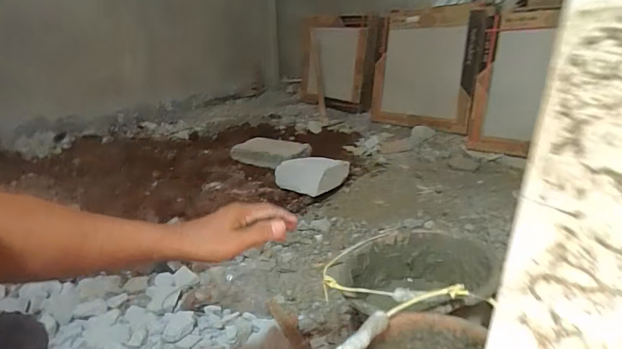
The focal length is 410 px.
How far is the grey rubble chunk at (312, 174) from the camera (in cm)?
158.7
